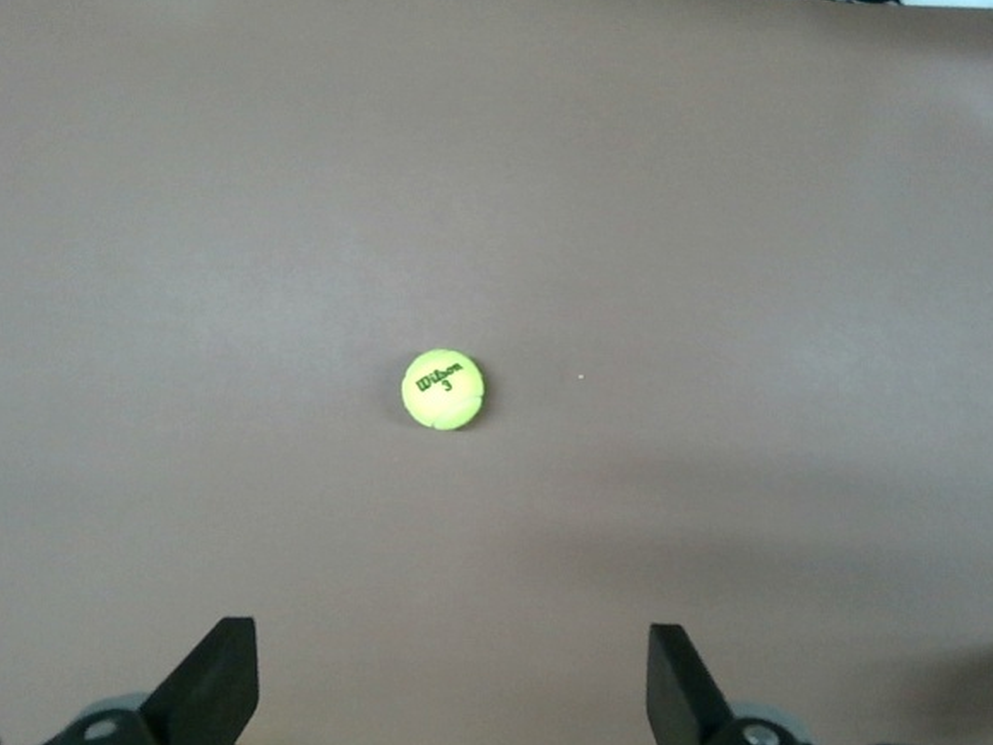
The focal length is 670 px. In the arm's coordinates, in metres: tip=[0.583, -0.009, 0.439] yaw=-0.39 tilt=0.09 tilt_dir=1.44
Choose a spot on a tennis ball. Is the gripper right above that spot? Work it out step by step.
Tennis ball: at (442, 384)
Spot straight below the gripper: (496, 477)
Offset right in the image: about -0.041 m
Offset up in the image: about 0.084 m
Image right, in the arm's axes = (cos(yaw), sin(yaw)) = (cos(-0.39), sin(-0.39)) = (0.925, -0.380)
Image up, in the arm's axes = (-sin(yaw), cos(yaw)) = (0.380, 0.925)
Move = offset right * image right + offset up * image up = -0.041 * (0.925, -0.380) + 0.084 * (0.380, 0.925) = (-0.006, 0.093) m
Goal = tip + move = (0.583, -0.009) + (-0.006, 0.093) = (0.577, 0.084) m
Length of the move = sqrt((-0.006)^2 + 0.093^2) = 0.093 m
Lined up (within 0.02 m)? 0.093 >= 0.02, so no
